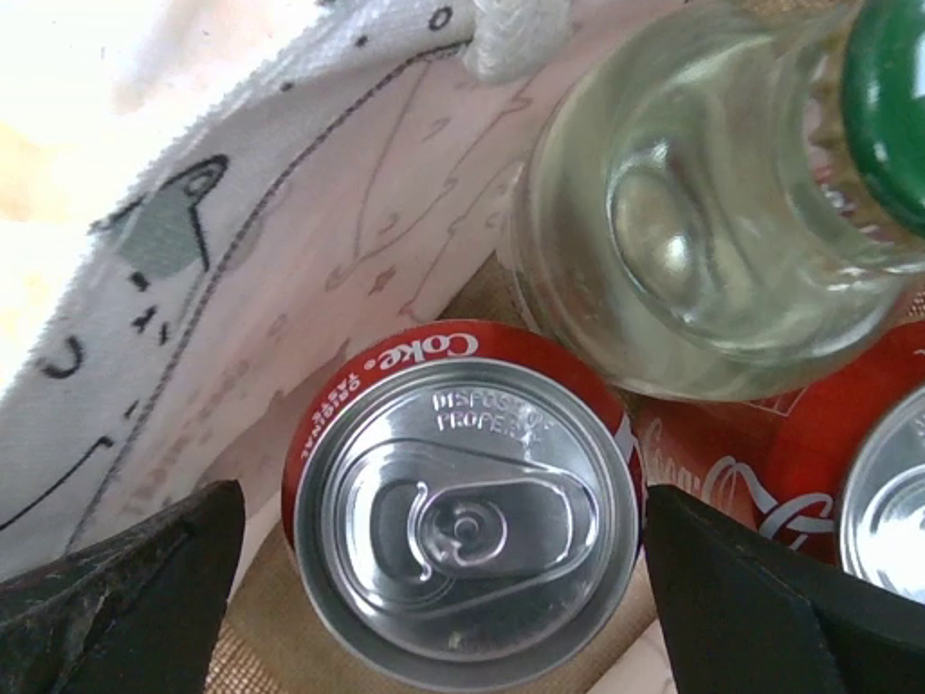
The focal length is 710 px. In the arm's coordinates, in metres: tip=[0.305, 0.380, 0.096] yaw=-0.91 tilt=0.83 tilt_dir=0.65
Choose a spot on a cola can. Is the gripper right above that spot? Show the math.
Cola can: at (471, 538)
Spot straight below the gripper: (443, 494)
Error right in the picture ≈ 0.005 m
Error up in the picture ≈ 0.001 m
Picture right, in the arm's axes = (cos(yaw), sin(yaw)) = (cos(-0.91), sin(-0.91)) = (0.614, -0.790)
Picture up, in the arm's axes = (-sin(yaw), cos(yaw)) = (0.790, 0.614)
Move = error right × picture right + error up × picture up = 0.005 × (0.614, -0.790) + 0.001 × (0.790, 0.614) = (0.004, -0.003) m
Goal = tip + move = (0.305, 0.380) + (0.004, -0.003) = (0.309, 0.377) m
Distance to move = √(0.004² + (-0.003)²) = 0.005 m
Lined up (within 0.02 m)? 0.005 < 0.02, so yes
